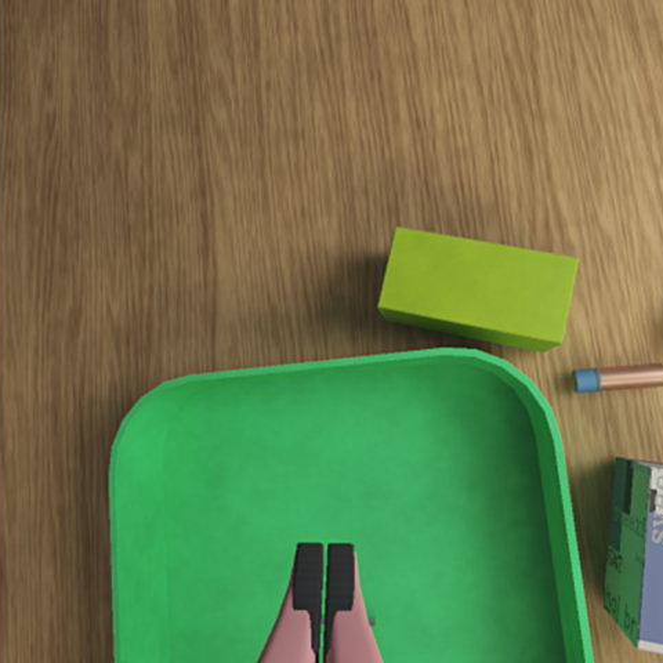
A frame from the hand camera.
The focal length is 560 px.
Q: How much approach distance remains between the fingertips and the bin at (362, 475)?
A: 182 mm
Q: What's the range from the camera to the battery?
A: 329 mm
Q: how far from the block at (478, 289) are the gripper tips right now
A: 203 mm
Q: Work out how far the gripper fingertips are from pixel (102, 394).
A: 310 mm
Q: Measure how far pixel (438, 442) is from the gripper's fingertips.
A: 223 mm
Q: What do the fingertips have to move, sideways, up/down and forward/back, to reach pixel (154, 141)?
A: left: 141 mm, up: 61 mm, forward: 337 mm
